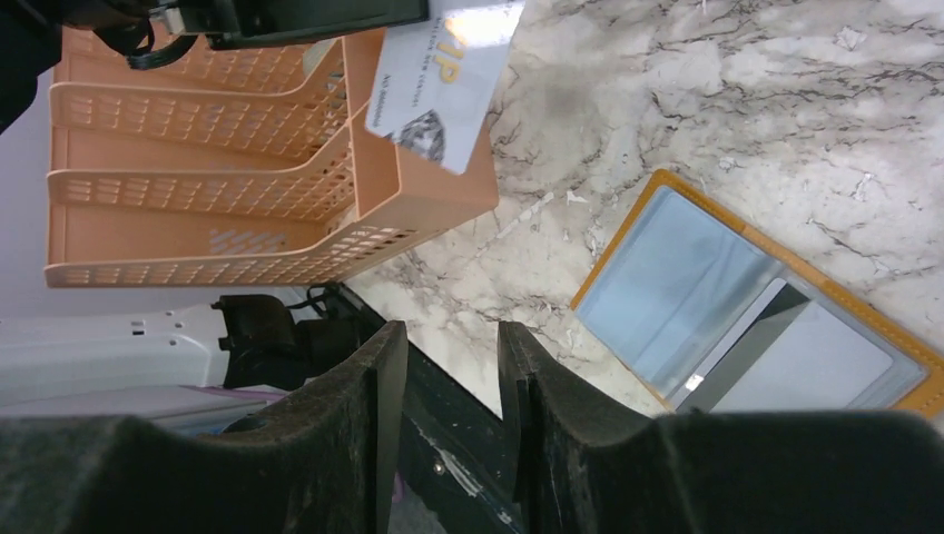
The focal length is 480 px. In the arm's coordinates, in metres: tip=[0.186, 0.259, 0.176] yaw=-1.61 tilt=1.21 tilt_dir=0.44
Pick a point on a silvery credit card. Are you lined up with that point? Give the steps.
Silvery credit card: pixel (443, 56)
Where the gripper would land, going straight down: (692, 322)
Gap right in the picture ≈ -0.032 m
Gap up in the picture ≈ 0.111 m
Picture right, in the arm's axes = (cos(yaw), sin(yaw)) = (cos(-1.61), sin(-1.61)) = (-0.039, -0.999)
Picture up, in the arm's axes = (-sin(yaw), cos(yaw)) = (0.999, -0.039)
Move = gap right × picture right + gap up × picture up = -0.032 × (-0.039, -0.999) + 0.111 × (0.999, -0.039) = (0.112, 0.028) m
Goal = tip + move = (0.186, 0.259) + (0.112, 0.028) = (0.298, 0.287) m
Length of the move = √(0.112² + 0.028²) = 0.115 m
Lined up (within 0.02 m)? 0.115 ≥ 0.02, so no
